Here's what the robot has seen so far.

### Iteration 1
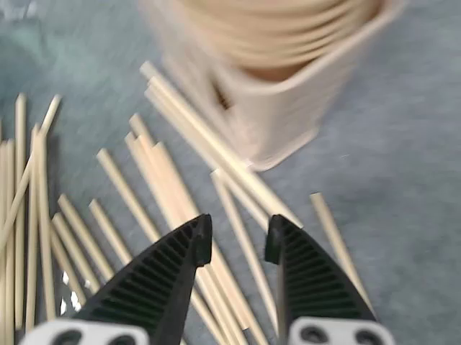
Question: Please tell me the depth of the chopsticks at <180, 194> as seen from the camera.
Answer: 266 millimetres.


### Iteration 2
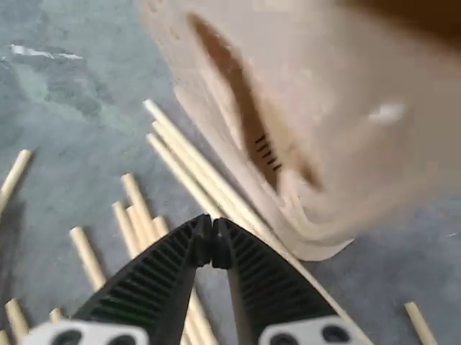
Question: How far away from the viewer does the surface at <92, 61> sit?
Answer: 230 millimetres.

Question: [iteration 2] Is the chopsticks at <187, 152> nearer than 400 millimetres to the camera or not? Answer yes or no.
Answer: Yes.

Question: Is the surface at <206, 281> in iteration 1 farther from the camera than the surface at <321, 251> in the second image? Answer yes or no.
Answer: Yes.

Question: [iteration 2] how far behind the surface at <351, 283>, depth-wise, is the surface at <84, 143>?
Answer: 45 millimetres.

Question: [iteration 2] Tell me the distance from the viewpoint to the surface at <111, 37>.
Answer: 236 millimetres.

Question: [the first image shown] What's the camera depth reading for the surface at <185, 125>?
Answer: 279 millimetres.

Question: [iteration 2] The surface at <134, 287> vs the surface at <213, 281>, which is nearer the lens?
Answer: The surface at <134, 287>.

